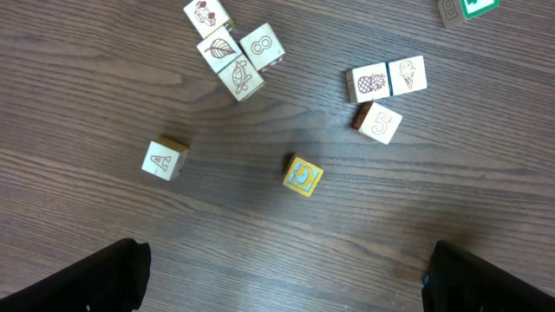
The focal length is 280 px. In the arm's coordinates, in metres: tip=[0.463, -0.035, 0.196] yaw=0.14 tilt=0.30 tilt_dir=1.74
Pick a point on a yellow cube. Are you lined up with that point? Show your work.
Yellow cube: pixel (303, 173)
Where the gripper would land: (279, 159)
Offset right in the image ≈ 0.023 m
Offset up in the image ≈ -0.007 m
Image right, in the arm's axes = (cos(yaw), sin(yaw)) = (cos(0.14), sin(0.14)) = (0.990, 0.140)
Image up, in the arm's axes = (-sin(yaw), cos(yaw)) = (-0.140, 0.990)
Move = offset right × image right + offset up × image up = 0.023 × (0.990, 0.140) + (-0.007) × (-0.140, 0.990) = (0.024, -0.004) m
New position = tip + move = (0.463, -0.035) + (0.024, -0.004) = (0.487, -0.039) m
Length of the move = √(0.024² + (-0.004)²) = 0.024 m
Lined up (within 0.02 m)? 0.024 ≥ 0.02, so no
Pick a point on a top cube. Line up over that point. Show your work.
Top cube: pixel (205, 18)
Where the gripper would land: (279, 159)
Offset right in the image ≈ -0.066 m
Offset up in the image ≈ 0.129 m
Image right, in the arm's axes = (cos(yaw), sin(yaw)) = (cos(0.14), sin(0.14)) = (0.990, 0.140)
Image up, in the arm's axes = (-sin(yaw), cos(yaw)) = (-0.140, 0.990)
Move = offset right × image right + offset up × image up = -0.066 × (0.990, 0.140) + 0.129 × (-0.140, 0.990) = (-0.083, 0.118) m
New position = tip + move = (0.463, -0.035) + (-0.083, 0.118) = (0.380, 0.083) m
Length of the move = √((-0.083)² + 0.118²) = 0.144 m
Already lined up (within 0.02 m)? 0.144 ≥ 0.02, so no
